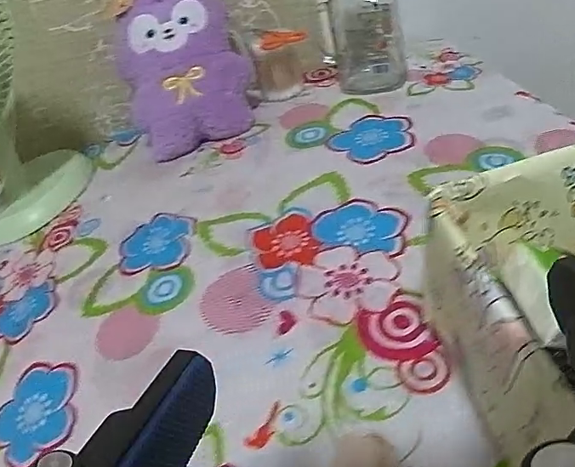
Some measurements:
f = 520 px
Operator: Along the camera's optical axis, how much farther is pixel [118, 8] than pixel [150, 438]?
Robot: 0.477 m
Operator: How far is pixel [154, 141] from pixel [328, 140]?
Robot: 0.198 m
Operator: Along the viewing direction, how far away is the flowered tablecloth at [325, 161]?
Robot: 0.482 m
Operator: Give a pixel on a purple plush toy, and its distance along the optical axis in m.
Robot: [180, 67], 0.541 m
